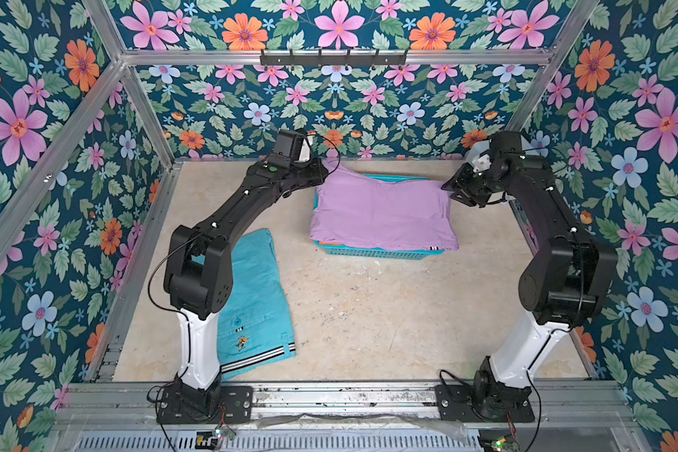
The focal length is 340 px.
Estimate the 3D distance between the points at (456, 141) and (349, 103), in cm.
42.3
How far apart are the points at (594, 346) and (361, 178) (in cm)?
71.3
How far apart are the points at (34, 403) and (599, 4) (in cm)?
153.2
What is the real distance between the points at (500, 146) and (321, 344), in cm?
61.7
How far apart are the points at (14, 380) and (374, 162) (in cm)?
108.5
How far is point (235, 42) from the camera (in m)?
0.938
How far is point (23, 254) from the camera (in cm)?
67.3
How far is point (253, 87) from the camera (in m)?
1.049
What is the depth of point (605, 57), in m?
0.808
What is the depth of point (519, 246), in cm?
102.5
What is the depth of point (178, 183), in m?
1.172
